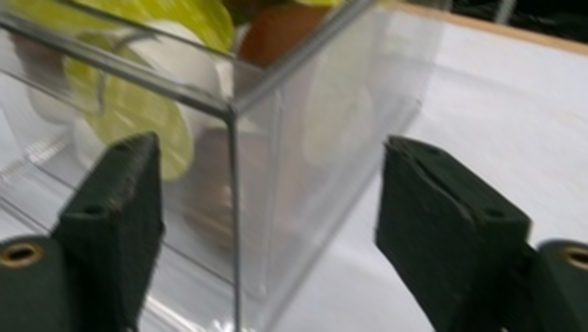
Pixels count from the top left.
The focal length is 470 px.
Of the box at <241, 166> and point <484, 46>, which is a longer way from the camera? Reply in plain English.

Looking at the box at <241, 166> and point <484, 46>, the one further back is point <484, 46>.

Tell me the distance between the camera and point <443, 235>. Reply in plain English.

As far as I can tell, point <443, 235> is 8 centimeters from the camera.

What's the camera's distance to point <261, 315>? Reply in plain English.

The camera sees point <261, 315> at a depth of 16 centimeters.

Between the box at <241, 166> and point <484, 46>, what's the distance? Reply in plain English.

The distance of the box at <241, 166> from point <484, 46> is about 30 centimeters.

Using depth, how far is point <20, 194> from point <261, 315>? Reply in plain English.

Taking depth into account, point <20, 194> and point <261, 315> are 13 centimeters apart.

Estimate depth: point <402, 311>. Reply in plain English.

In this image, the depth of point <402, 311> is roughly 19 centimeters.

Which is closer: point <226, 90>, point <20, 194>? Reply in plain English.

Of point <20, 194> and point <226, 90>, the one nearer the lens is point <226, 90>.

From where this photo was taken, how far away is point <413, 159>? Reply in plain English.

The depth of point <413, 159> is 9 centimeters.

